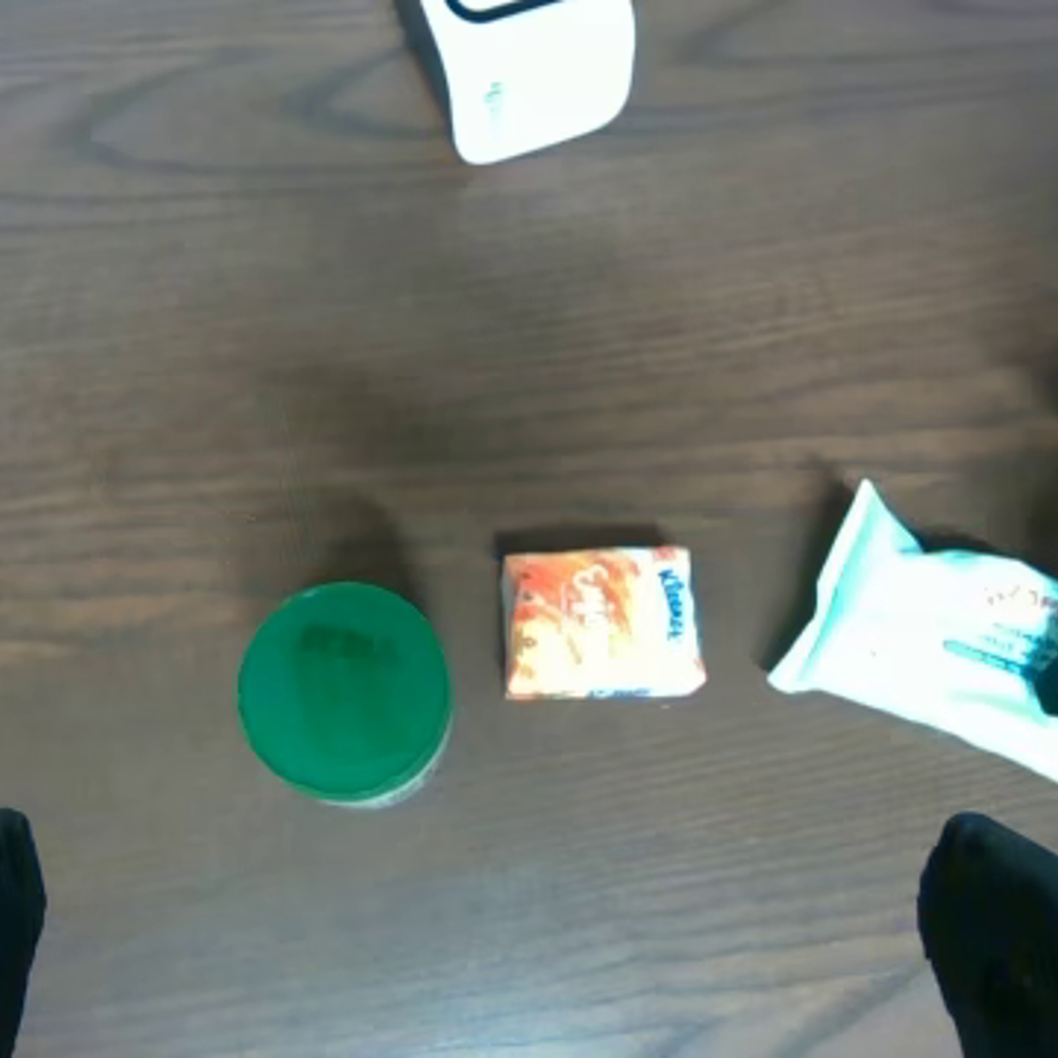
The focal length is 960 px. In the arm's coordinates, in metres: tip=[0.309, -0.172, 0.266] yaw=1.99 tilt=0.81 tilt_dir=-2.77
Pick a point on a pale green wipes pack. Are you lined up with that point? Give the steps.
Pale green wipes pack: pixel (927, 642)
Spot straight below the gripper: (435, 875)
Gap right in the picture ≈ 0.183 m
Gap up in the picture ≈ 0.084 m
Picture right, in the arm's axes = (cos(yaw), sin(yaw)) = (cos(1.99), sin(1.99)) = (-0.407, 0.913)
Picture up, in the arm's axes = (-sin(yaw), cos(yaw)) = (-0.913, -0.407)
Move = gap right × picture right + gap up × picture up = 0.183 × (-0.407, 0.913) + 0.084 × (-0.913, -0.407) = (-0.151, 0.133) m
New position = tip + move = (0.309, -0.172) + (-0.151, 0.133) = (0.158, -0.039) m
Distance to move = √((-0.151)² + 0.133²) = 0.201 m
Lined up (within 0.02 m)? 0.201 ≥ 0.02, so no
